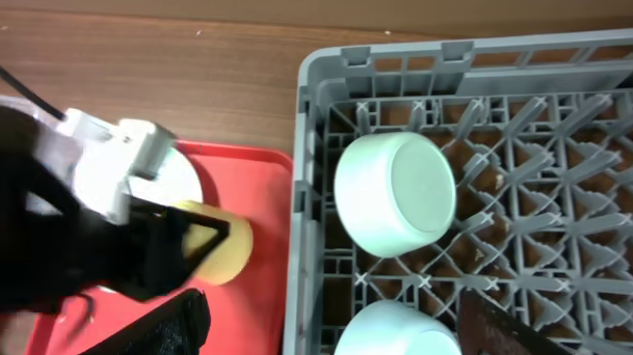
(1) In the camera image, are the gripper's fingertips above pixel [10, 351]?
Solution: Yes.
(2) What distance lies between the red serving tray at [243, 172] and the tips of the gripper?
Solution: 345 mm.
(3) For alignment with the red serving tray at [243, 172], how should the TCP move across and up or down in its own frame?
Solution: Left: 109 mm; down: 92 mm.
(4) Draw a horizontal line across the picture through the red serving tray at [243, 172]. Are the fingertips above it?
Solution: No.
